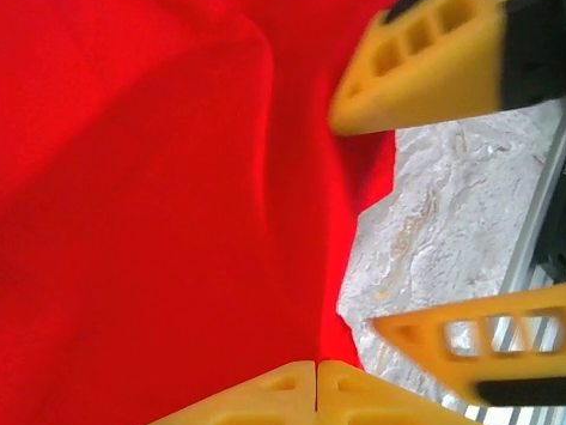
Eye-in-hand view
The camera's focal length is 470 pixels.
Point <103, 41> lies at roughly 7.5 in from the camera.
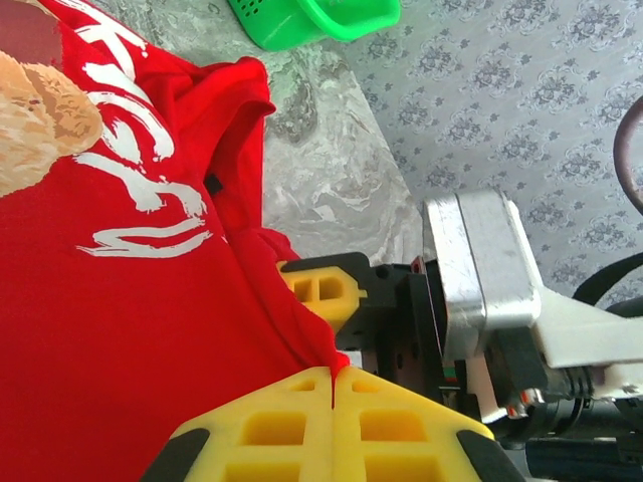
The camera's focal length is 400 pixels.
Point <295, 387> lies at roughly 3.2 in from the camera.
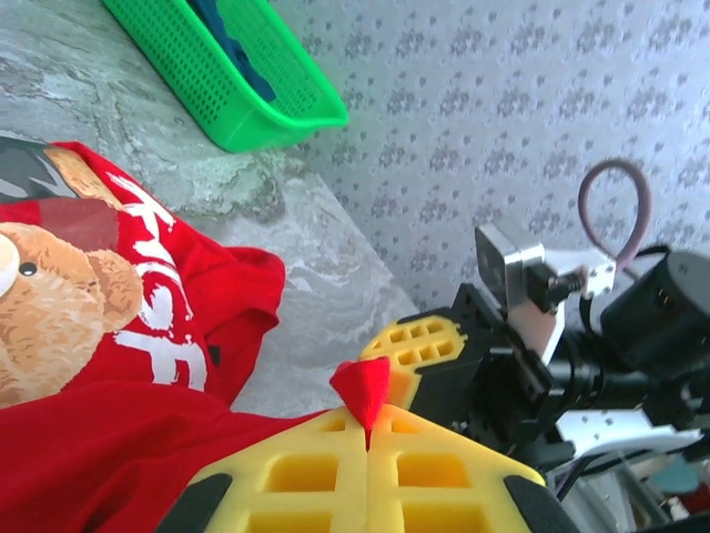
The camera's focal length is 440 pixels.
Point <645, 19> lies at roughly 22.1 in from the camera.
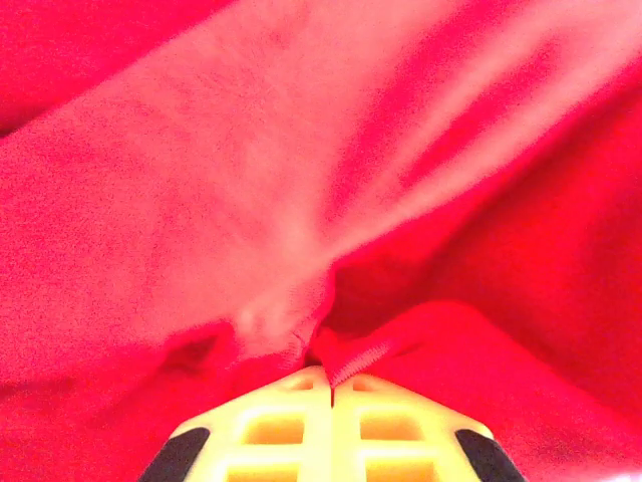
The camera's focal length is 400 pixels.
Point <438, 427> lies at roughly 2.5 in from the camera.
